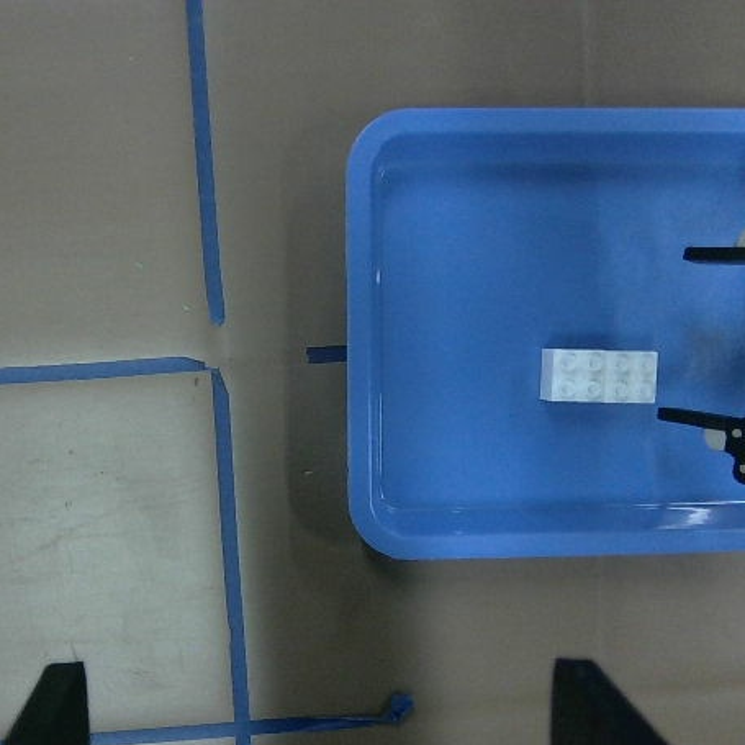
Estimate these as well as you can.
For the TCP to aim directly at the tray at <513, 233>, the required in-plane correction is 144 mm right and 125 mm up.
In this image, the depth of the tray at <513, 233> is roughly 476 mm.
